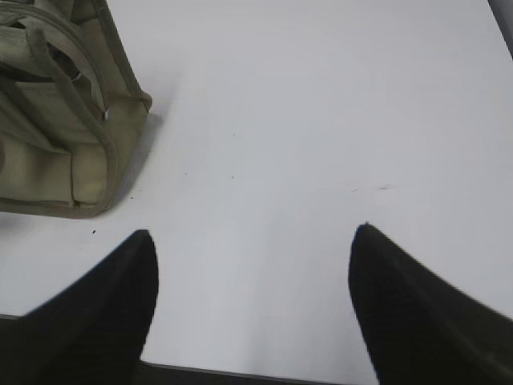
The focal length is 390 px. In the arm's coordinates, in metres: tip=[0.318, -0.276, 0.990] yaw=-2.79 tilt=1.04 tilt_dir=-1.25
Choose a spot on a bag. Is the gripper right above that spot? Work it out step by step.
Bag: pixel (56, 121)
Spot straight below the gripper: (237, 376)
Offset right in the image: about -0.148 m
Offset up in the image: about 0.172 m
Image right, in the arm's axes = (cos(yaw), sin(yaw)) = (cos(-2.79), sin(-2.79)) = (-0.939, -0.344)
Image up, in the arm's axes = (-sin(yaw), cos(yaw)) = (0.344, -0.939)
Move = offset right * image right + offset up * image up = -0.148 * (-0.939, -0.344) + 0.172 * (0.344, -0.939) = (0.198, -0.111) m
Target = tip + move = (0.318, -0.276) + (0.198, -0.111) = (0.516, -0.387) m
Distance to move = sqrt(0.198^2 + (-0.111)^2) = 0.227 m
Lined up (within 0.02 m)? 0.227 >= 0.02, so no
